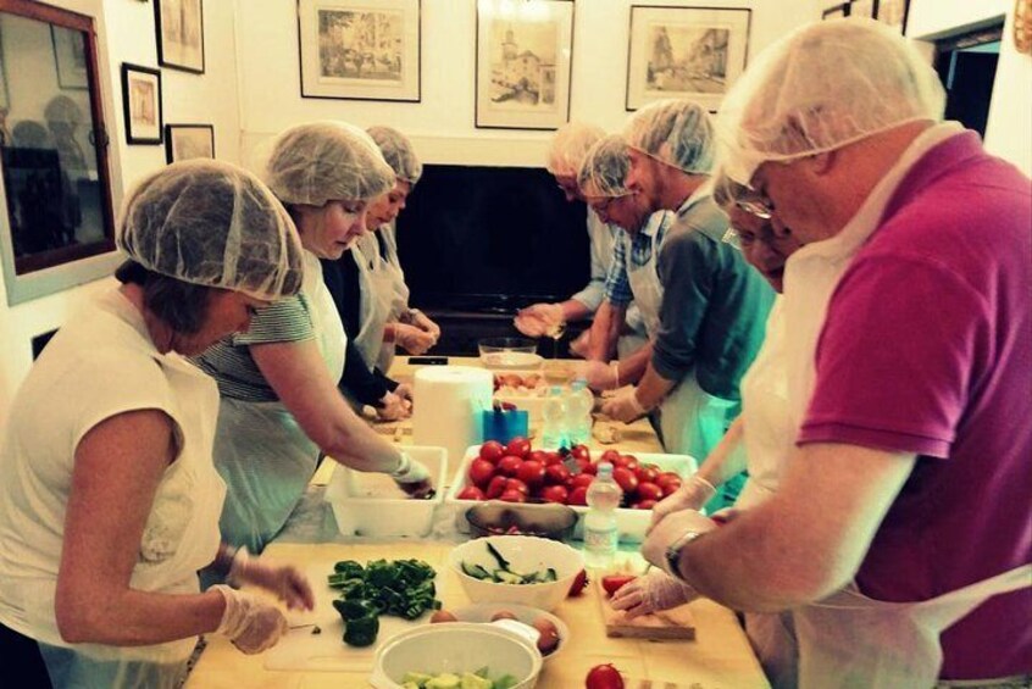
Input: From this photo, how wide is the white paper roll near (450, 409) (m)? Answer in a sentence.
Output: That'd be about 0.17 metres.
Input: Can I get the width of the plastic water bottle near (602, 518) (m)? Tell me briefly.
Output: Close to 0.06 metres.
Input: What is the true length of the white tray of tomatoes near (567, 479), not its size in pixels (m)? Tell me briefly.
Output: around 0.44 metres
